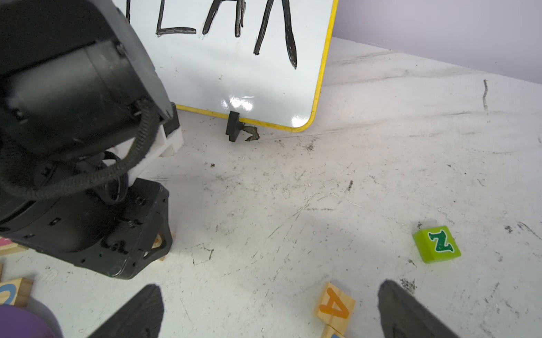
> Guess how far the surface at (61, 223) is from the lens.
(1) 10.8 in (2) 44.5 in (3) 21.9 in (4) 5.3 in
(4) 5.3 in
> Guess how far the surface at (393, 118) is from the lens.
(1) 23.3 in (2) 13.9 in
(2) 13.9 in
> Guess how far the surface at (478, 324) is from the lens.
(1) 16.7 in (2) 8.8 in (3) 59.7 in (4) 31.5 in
(2) 8.8 in
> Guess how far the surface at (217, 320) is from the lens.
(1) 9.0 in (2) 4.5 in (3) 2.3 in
(1) 9.0 in
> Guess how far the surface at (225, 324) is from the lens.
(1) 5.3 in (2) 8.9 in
(2) 8.9 in
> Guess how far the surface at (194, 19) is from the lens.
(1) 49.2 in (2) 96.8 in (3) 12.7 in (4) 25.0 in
(3) 12.7 in
